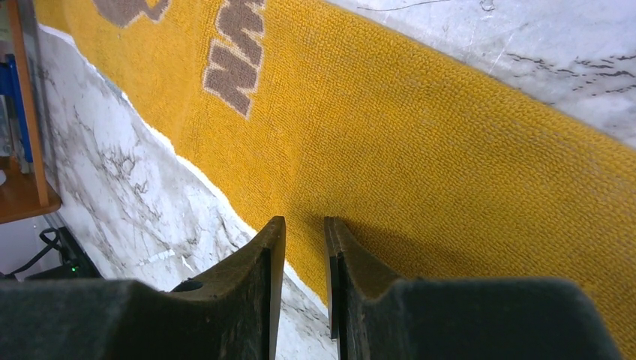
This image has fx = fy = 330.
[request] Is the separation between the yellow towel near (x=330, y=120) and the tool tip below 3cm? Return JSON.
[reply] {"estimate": false}
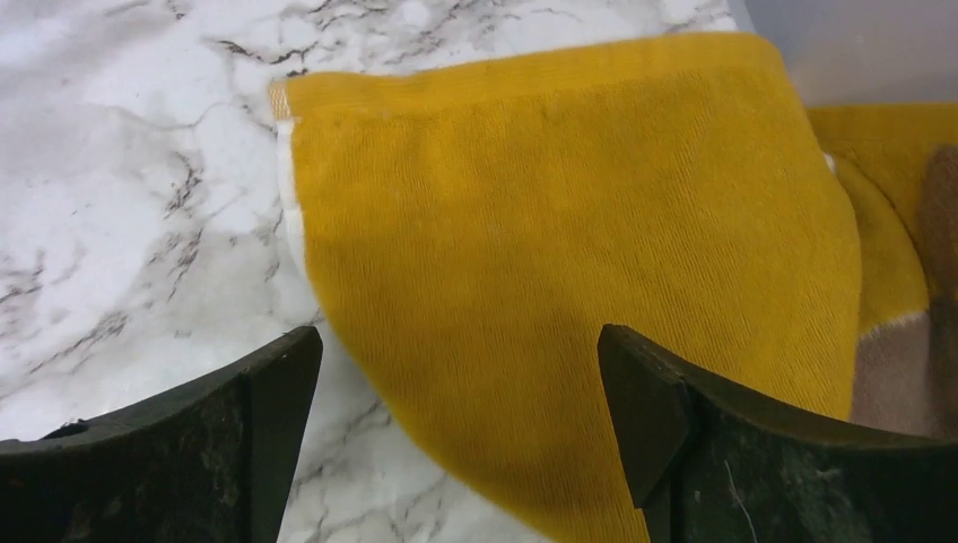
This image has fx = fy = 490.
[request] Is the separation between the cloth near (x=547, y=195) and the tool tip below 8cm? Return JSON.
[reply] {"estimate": true}
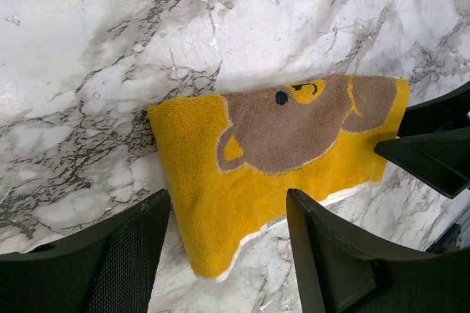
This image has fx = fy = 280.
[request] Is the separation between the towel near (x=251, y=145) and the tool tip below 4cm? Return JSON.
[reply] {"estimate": false}
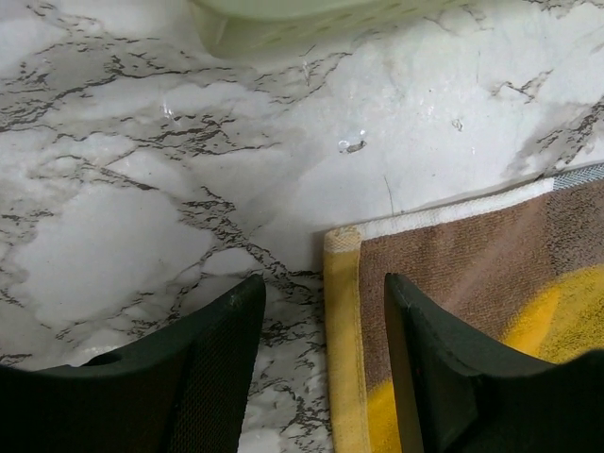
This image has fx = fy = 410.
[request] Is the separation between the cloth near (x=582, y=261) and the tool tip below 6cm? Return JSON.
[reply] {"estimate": false}
